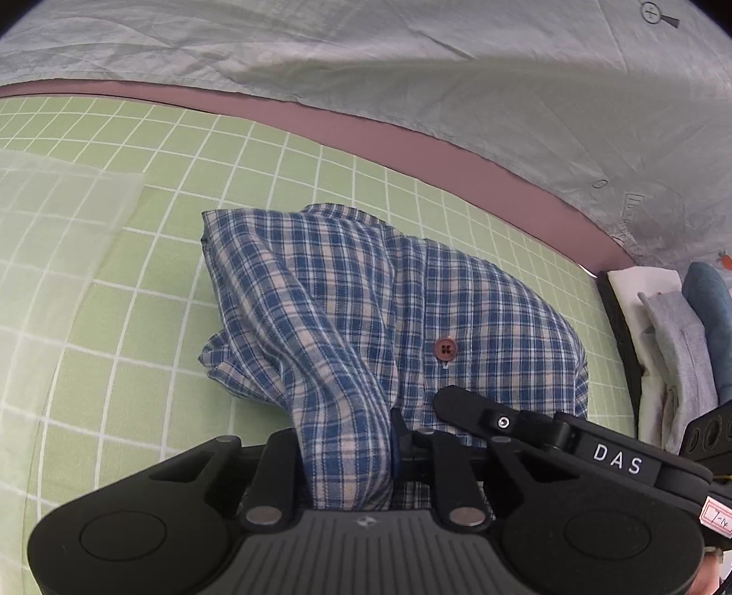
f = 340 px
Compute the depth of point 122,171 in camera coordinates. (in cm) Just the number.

23.3

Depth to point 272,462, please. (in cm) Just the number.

7.7

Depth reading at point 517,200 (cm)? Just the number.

43.9

